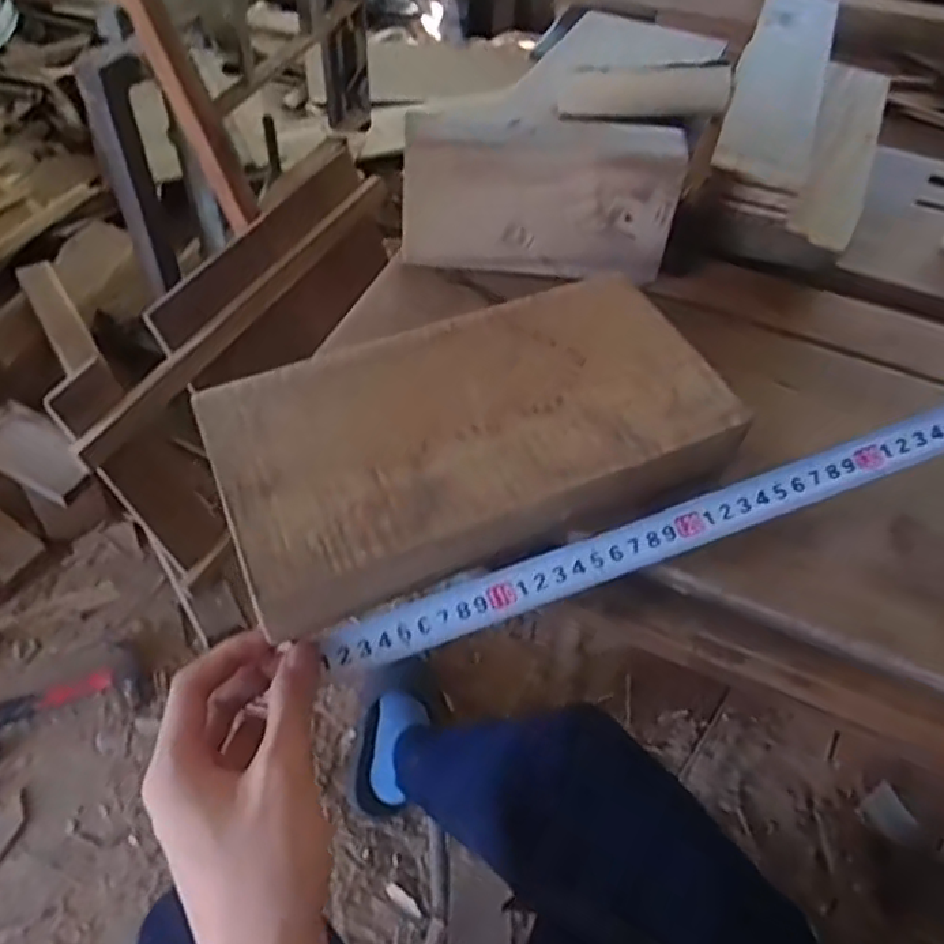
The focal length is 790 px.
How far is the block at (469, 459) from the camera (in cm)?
40.3
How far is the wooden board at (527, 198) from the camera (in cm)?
49.8
